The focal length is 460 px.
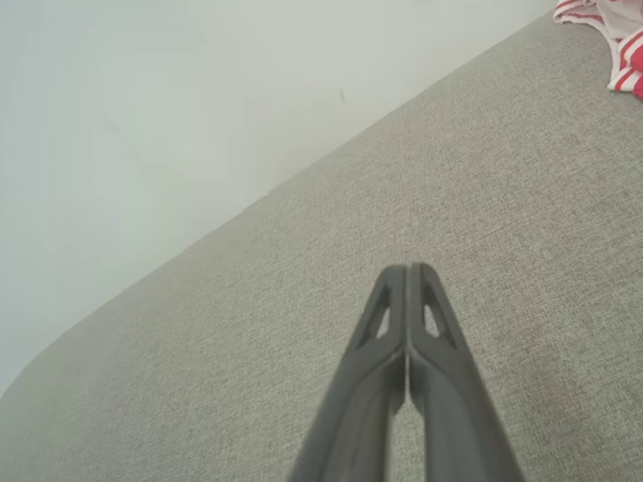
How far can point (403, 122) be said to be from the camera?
0.389 m

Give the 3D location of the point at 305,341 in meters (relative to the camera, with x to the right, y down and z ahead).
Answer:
(-0.008, 0.054, 0.255)

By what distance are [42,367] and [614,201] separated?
579 millimetres

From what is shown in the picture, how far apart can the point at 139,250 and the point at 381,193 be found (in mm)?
566

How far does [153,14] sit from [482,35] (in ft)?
1.257

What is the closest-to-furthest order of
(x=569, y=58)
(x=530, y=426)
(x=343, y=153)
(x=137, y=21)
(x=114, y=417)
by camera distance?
(x=530, y=426)
(x=569, y=58)
(x=114, y=417)
(x=343, y=153)
(x=137, y=21)

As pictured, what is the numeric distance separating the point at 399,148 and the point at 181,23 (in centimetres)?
37.3

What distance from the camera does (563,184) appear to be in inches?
7.97

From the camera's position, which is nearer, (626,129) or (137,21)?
(626,129)

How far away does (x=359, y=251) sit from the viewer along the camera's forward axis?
0.911ft

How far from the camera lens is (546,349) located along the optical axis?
15.7 cm

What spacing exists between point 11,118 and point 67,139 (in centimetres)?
6.9

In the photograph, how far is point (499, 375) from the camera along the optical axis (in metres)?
0.164

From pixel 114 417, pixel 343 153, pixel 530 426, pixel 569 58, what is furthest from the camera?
pixel 343 153

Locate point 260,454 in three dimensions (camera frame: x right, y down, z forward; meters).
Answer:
(-0.028, 0.101, 0.224)

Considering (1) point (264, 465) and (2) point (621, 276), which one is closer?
(2) point (621, 276)

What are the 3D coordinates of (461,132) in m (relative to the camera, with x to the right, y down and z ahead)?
(0.093, -0.074, 0.302)

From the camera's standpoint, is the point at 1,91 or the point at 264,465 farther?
the point at 1,91

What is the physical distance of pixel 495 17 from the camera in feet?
1.722

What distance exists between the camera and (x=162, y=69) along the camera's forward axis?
0.625 meters

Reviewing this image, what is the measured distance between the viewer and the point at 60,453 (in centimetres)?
36.5

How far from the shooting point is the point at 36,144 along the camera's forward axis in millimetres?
707

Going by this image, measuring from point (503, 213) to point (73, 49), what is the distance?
0.600 meters
